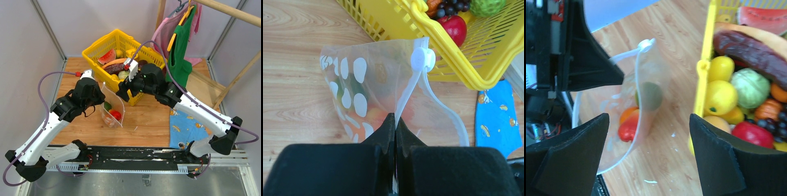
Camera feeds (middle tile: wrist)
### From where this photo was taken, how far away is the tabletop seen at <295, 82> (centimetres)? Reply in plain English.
Estimated at 34.7 cm.

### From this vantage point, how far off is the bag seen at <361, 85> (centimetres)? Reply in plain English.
I'd estimate 19.6 cm.

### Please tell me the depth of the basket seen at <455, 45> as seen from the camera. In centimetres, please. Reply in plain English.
Close to 19.6 cm.

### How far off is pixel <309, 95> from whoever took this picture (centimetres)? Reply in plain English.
Roughly 35.5 cm from the viewpoint.

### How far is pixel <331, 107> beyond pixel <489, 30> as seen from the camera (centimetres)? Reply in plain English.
By about 5.0 cm.

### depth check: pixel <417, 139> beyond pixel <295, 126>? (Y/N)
N.

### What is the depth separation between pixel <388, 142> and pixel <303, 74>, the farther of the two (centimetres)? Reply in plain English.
About 26.8 cm.

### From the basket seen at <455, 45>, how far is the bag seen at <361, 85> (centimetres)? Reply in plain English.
12.6 cm

